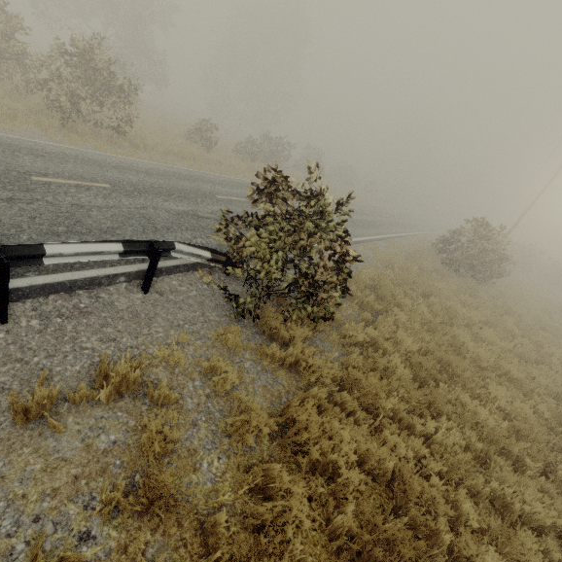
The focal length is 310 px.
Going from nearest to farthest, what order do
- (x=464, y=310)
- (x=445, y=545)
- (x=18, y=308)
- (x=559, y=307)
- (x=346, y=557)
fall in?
1. (x=346, y=557)
2. (x=445, y=545)
3. (x=18, y=308)
4. (x=464, y=310)
5. (x=559, y=307)

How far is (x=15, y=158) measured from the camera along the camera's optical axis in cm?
722

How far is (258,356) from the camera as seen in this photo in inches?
198

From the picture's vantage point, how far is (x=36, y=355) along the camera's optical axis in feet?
11.3

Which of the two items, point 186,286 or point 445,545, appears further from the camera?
point 186,286

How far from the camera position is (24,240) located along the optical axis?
4.78 meters

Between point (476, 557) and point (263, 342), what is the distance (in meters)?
3.70

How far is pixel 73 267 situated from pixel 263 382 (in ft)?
11.4

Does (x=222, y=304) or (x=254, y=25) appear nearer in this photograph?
(x=222, y=304)

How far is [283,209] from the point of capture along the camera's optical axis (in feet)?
20.0

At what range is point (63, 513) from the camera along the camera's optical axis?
2417mm

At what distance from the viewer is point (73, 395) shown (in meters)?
3.25

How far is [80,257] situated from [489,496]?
679 centimetres

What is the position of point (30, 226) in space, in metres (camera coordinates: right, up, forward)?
(-4.27, 0.94, 5.14)

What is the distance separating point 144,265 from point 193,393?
2841mm

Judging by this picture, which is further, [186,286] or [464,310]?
[464,310]

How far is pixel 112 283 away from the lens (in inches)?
197

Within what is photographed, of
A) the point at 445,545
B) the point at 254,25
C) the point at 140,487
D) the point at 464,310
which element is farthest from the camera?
the point at 254,25

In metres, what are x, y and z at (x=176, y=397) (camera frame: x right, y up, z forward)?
(-1.23, -1.36, 3.62)

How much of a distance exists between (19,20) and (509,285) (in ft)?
101

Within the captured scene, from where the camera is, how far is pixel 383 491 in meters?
4.07

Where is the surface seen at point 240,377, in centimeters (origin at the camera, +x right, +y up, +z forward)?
(-58, -137, 441)
